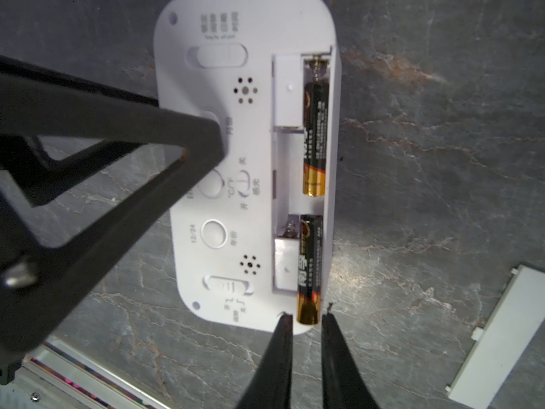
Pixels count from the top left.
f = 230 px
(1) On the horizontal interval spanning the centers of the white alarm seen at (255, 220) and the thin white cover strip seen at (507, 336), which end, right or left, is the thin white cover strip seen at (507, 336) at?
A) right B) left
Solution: A
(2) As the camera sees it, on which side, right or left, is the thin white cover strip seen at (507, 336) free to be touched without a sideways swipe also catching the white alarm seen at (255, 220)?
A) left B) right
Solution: B
